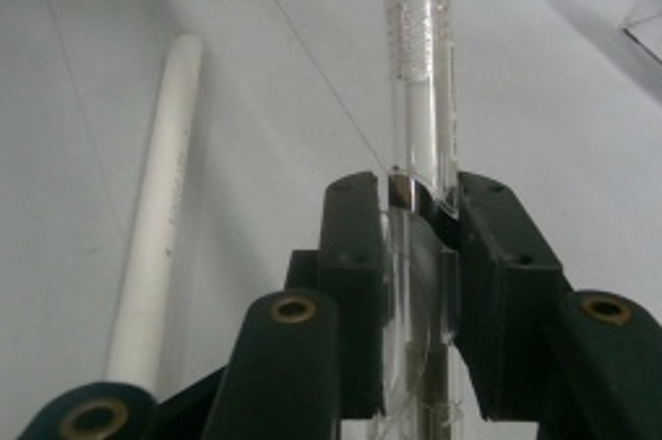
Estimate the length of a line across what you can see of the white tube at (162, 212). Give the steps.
True size ≈ 1.2 cm
Endpoints: (138, 208), (179, 215)
Size in pixels = √((179 - 138)² + (215 - 208)²) = 42 px
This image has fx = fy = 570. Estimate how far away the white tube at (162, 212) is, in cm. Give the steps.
Distance = focal length · true size / size in pixels = 570 · 1.2 / 42 = 16.3 cm
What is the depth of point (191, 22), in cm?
24.3
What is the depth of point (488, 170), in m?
0.216
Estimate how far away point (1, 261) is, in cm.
16.7
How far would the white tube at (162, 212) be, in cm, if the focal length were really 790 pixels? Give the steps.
Distance = focal length · true size / size in pixels = 790 · 1.2 / 42 = 22.6 cm
